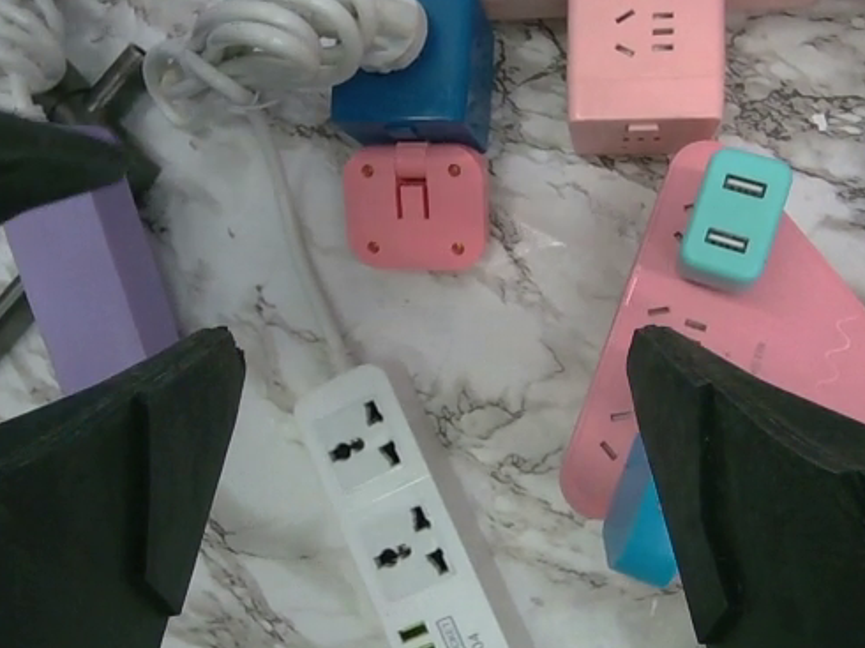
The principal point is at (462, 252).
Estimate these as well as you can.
Question: vector from the fingertips to the white rectangular power strip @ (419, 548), camera axes (x right, y down, z forward), in m?
Answer: -0.012, 0.107, 0.147

Question: how far is the teal two-port USB adapter from the camera along each axis (x right, y down, z forward)? give three numbers in m.
Answer: 0.089, -0.020, 0.216

